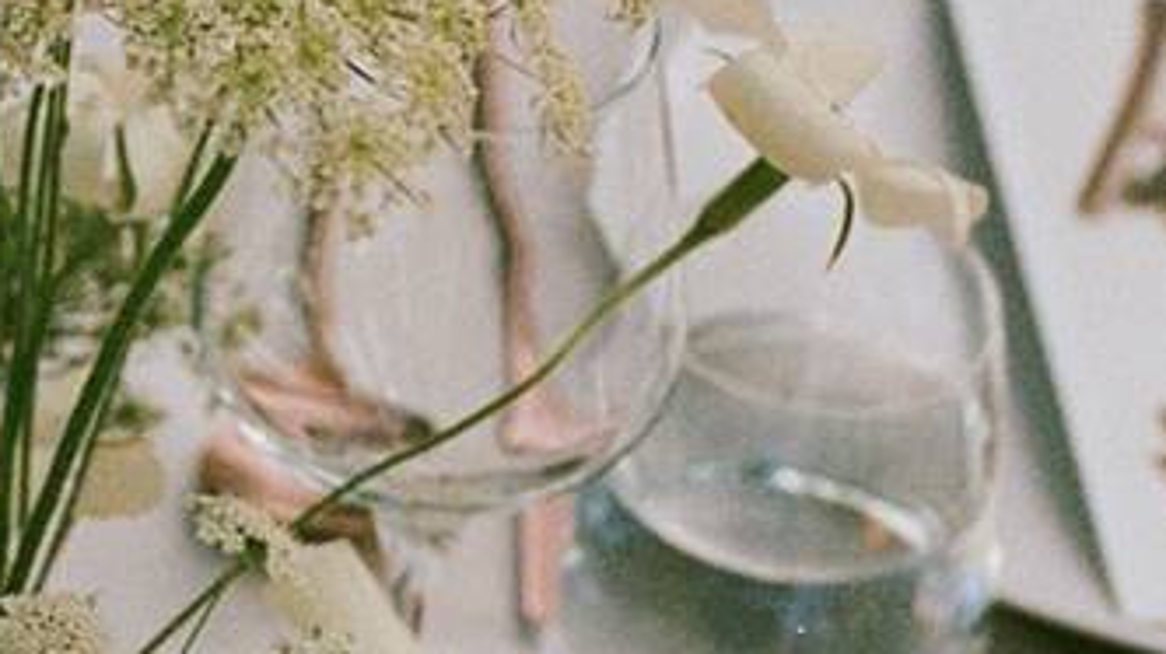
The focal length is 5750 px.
> Quick one: how much further out is the surface at (579, 400) than the surface at (292, 26)?
19.4 cm
> Tell me the distance from the viewpoint to the wine glass near (453, 309).
102.7 cm
> What depth would a depth sensor at the camera report for the drinking glass near (793, 561)?
105.3 cm
> Compute the depth of the surface at (751, 393) in camera coordinates.
107.1 cm
